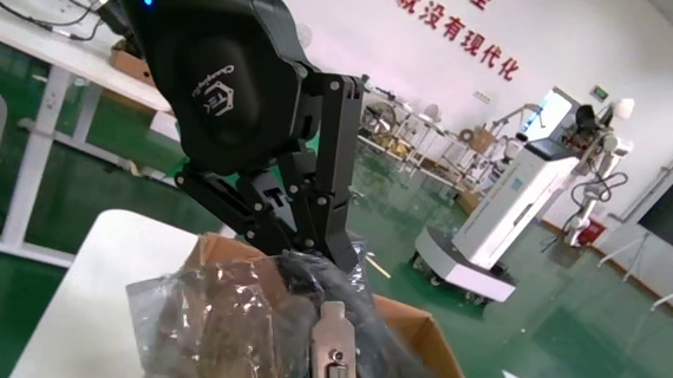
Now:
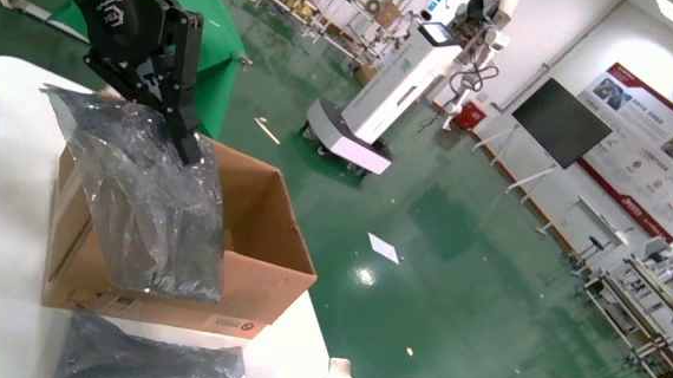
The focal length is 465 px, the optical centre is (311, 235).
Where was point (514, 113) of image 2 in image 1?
[640, 222]
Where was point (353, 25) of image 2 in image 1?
[448, 156]
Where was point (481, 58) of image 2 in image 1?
[603, 166]
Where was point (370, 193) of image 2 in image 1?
[495, 323]
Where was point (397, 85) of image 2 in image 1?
[511, 205]
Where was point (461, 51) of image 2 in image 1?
[578, 162]
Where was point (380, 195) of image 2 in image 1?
[507, 325]
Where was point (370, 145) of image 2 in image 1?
[488, 271]
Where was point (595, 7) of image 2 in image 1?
out of view
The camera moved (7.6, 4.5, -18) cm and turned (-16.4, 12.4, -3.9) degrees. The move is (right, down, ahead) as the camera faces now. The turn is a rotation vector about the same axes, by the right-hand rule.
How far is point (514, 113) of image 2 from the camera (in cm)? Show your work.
Match in image 1: (640, 222)
Lens distortion: small
With the camera's turn undone = (640, 222) rotated by (16.4, -12.4, 3.9) degrees = (521, 111)
Disparity in x = 521 - 514 = 7 px, too small to triangulate
Depth: about 751.1 cm
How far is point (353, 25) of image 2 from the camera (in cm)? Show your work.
Match in image 1: (448, 156)
Lens distortion: small
With the camera's turn undone = (448, 156) rotated by (16.4, -12.4, 3.9) degrees = (360, 21)
Disparity in x = 360 - 353 = 7 px, too small to triangulate
Depth: about 633.8 cm
